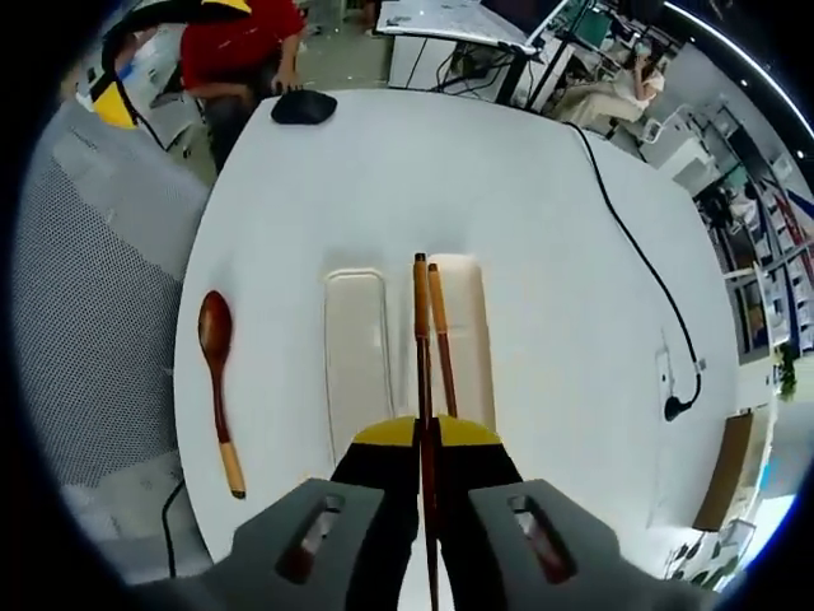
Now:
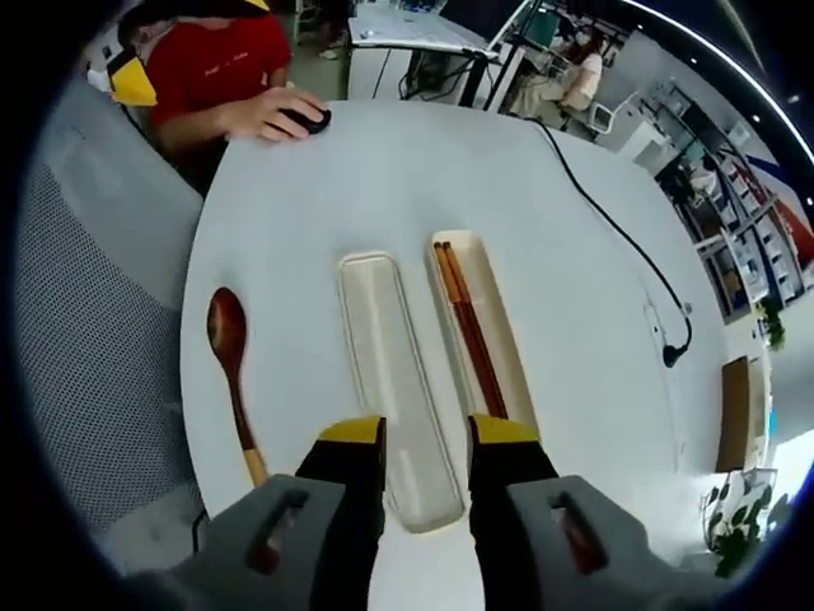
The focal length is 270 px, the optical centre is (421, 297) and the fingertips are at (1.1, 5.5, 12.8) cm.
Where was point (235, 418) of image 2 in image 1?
[215, 412]
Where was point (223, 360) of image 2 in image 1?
[209, 358]
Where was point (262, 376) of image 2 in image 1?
[244, 376]
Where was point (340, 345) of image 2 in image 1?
[316, 360]
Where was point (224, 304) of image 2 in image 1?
[213, 307]
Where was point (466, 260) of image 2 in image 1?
[456, 288]
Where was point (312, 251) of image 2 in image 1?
[301, 260]
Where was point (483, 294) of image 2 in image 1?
[471, 329]
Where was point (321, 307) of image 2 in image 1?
[303, 319]
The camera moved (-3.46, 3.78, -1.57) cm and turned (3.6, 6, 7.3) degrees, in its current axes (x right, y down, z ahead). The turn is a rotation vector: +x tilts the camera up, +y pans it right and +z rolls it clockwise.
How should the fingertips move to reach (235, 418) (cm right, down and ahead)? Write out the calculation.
Match in image 1: (215, 412)
Lens distortion: too large to triangulate
Depth by eye ≈ 15.6 cm
Right of the camera ≈ -14.2 cm
Down from the camera ≈ 9.3 cm
Offset = (right, down, depth) − fingertips = (-14.2, 9.3, 15.6) − (1.1, 5.5, 12.8) = (-15.3, 3.8, 2.8) cm
Would closing now pinch that exact spot? no
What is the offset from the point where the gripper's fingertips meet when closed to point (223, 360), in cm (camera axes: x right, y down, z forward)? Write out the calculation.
Match in image 1: (209, 358)
Lens distortion: too large to triangulate
Depth by eye ≈ 16.9 cm
Right of the camera ≈ -15.8 cm
Down from the camera ≈ 5.0 cm
Offset = (right, down, depth) − fingertips = (-15.8, 5.0, 16.9) − (1.1, 5.5, 12.8) = (-16.9, -0.5, 4.1) cm
Would closing now pinch that exact spot? no
